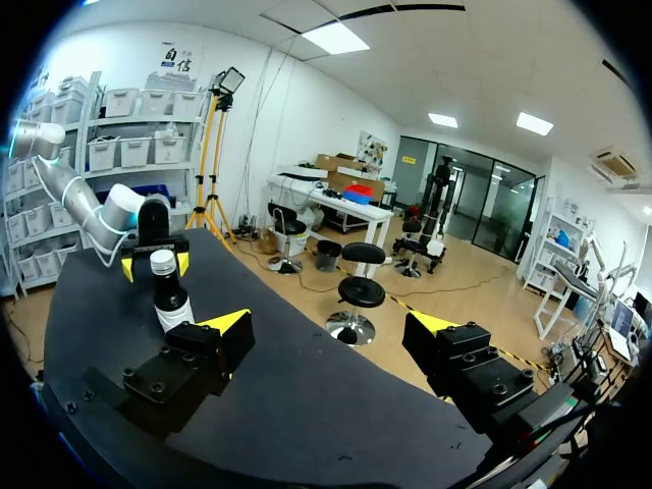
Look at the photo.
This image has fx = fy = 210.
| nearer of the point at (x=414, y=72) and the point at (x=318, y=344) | The point at (x=318, y=344) |
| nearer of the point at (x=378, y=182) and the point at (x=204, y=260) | The point at (x=204, y=260) |
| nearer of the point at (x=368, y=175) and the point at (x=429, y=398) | The point at (x=429, y=398) |
